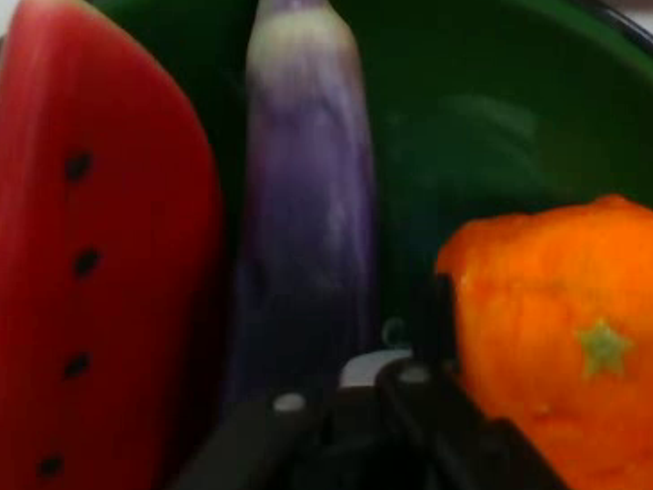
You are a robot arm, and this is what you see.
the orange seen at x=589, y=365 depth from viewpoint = 18 cm
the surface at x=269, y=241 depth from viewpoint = 20 cm
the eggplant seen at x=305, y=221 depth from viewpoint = 20 cm
